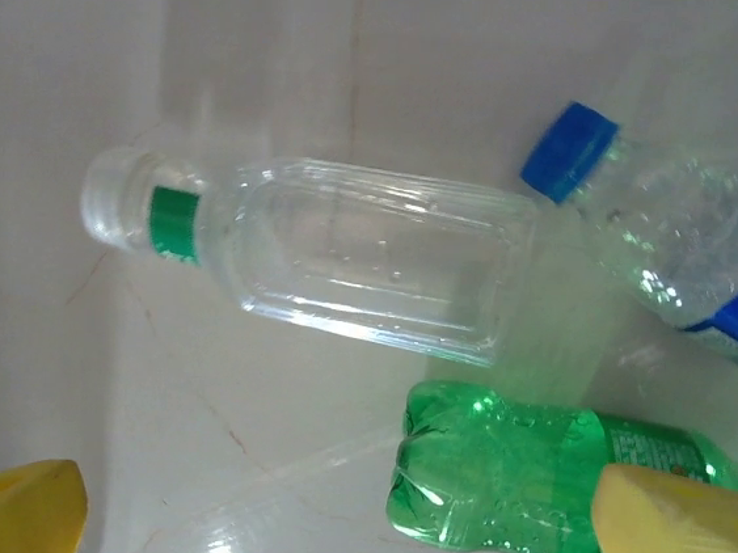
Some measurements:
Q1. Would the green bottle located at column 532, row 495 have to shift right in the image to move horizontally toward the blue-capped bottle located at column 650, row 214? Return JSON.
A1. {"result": "yes"}

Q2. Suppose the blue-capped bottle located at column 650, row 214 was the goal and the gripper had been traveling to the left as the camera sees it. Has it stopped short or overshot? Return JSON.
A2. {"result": "overshot"}

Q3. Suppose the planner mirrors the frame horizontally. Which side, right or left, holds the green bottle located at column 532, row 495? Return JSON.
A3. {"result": "left"}

